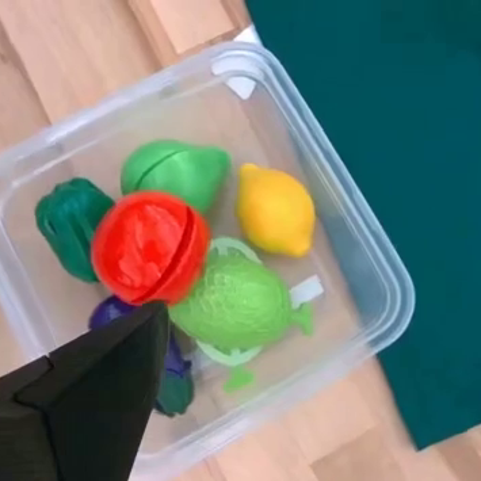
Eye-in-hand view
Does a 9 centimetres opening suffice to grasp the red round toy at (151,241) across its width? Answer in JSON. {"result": true}
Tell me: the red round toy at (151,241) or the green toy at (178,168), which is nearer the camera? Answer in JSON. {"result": "red round toy"}
